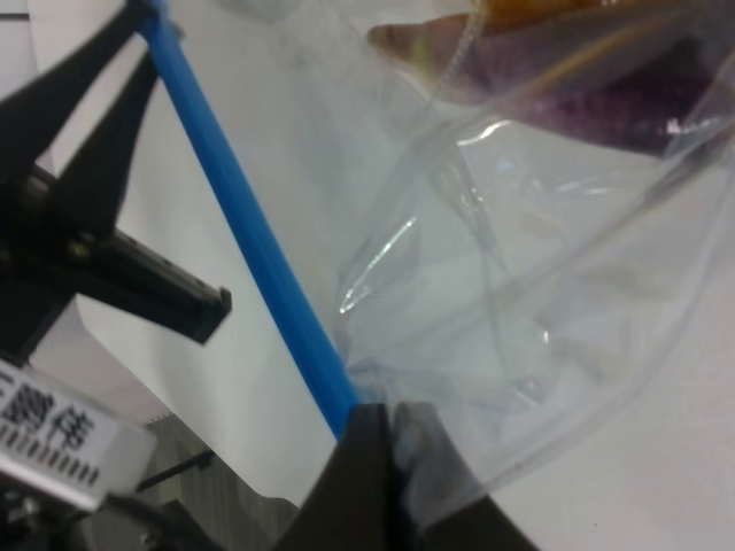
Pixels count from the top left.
How far apart are the spot at <642, 452> and the spot at <199, 496> in real space, point to point? Roughly is fine.
=> 230 cm.
Relative to the camera, is the spot at <625, 85> farther off than the spot at <392, 249>? Reply YES or NO.
=> NO.
If I'm looking through this camera, how far away is the spot at <642, 452>? Roughly is fine.
=> 27 cm.
Depth estimate for the spot at <199, 496>, please. Roughly is fine.
=> 237 cm.
